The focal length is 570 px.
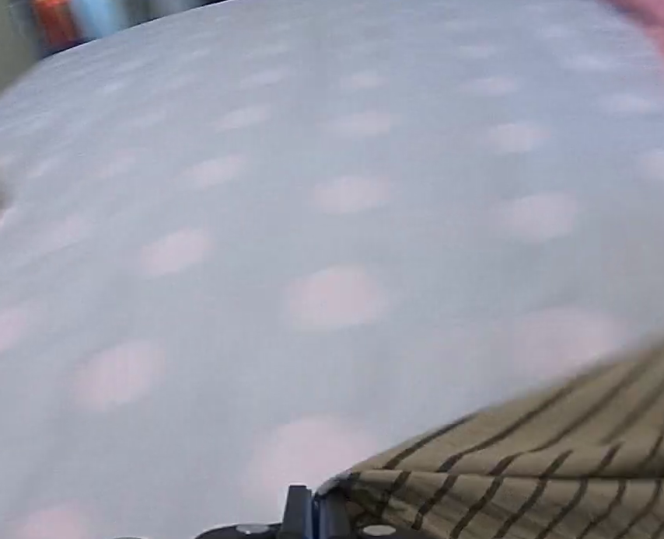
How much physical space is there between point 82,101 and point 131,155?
16.64 inches

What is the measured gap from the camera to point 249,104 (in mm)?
837

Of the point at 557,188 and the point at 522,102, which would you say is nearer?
the point at 557,188

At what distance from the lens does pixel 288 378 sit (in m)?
0.416

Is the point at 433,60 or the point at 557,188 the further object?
the point at 433,60

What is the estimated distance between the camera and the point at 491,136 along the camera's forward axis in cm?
63.5

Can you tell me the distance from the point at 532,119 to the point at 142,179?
48.7 cm

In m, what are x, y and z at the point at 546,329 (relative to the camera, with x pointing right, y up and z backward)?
(0.156, -0.040, -0.403)

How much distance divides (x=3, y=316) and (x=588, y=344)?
22.11 inches

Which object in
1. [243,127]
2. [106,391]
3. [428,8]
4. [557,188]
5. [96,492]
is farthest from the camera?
[428,8]

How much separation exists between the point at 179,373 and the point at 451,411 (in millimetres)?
212

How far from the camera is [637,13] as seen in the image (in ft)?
2.744

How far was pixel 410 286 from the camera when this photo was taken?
18.37 inches

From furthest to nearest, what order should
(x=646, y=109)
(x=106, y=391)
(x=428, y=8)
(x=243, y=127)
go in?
(x=428, y=8) → (x=243, y=127) → (x=646, y=109) → (x=106, y=391)

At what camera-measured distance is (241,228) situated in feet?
1.899

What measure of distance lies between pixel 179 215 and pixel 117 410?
0.873 ft

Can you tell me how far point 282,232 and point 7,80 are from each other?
8.187 ft

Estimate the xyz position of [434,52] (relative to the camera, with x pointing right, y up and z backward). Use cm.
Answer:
(16.2, 35.3, -88.4)

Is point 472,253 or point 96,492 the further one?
point 472,253

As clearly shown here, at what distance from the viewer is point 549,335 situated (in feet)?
1.307

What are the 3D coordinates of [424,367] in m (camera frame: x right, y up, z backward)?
(0.065, -0.067, -0.398)

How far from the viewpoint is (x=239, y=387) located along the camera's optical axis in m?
0.417

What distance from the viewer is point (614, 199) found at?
0.507m
